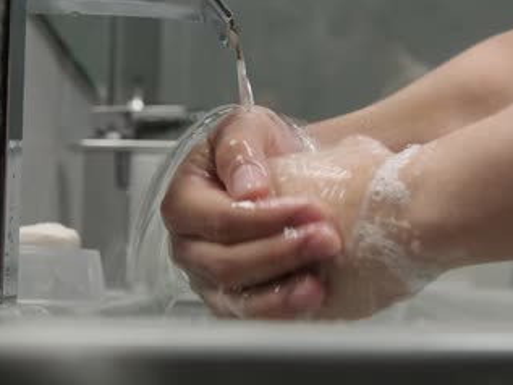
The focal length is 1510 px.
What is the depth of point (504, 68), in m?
0.864
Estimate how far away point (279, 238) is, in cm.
64.2
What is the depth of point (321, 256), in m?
0.640
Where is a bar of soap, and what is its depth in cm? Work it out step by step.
Pixel: (49, 235)
Endpoints: (20, 233), (78, 238)
Size in pixels = sqrt((78 - 20)**2 + (238 - 233)**2) = 58 px
True size ~ 3.3 cm
Distance = focal length * true size / size in pixels = 1510 * 3.3 / 58 = 85.9 cm
